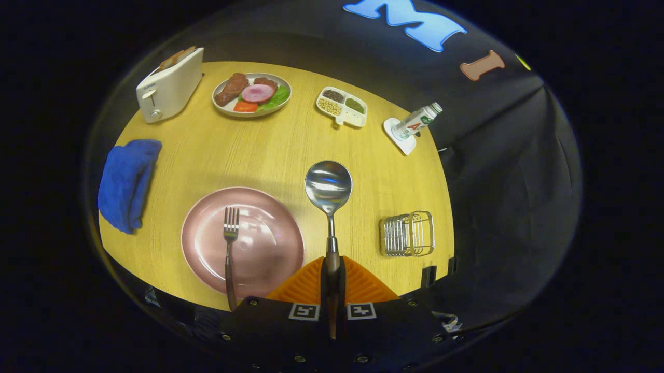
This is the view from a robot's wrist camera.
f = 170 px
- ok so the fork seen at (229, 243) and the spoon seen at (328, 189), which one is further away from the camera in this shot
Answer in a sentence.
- The farther one is the fork.
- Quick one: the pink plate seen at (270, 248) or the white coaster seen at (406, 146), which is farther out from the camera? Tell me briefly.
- Farther: the white coaster
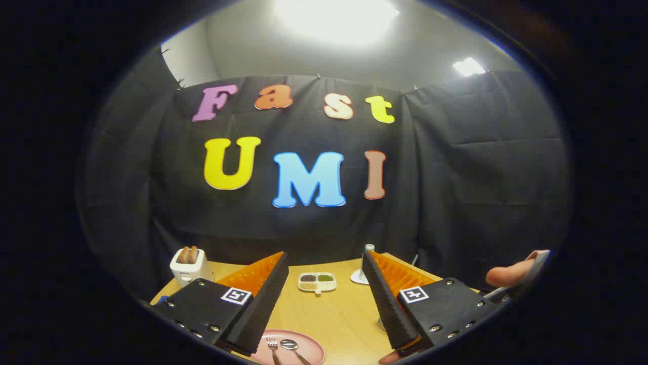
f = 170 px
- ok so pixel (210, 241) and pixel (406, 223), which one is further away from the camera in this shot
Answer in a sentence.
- The farther one is pixel (406, 223).
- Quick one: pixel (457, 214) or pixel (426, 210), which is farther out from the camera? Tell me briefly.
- Farther: pixel (426, 210)
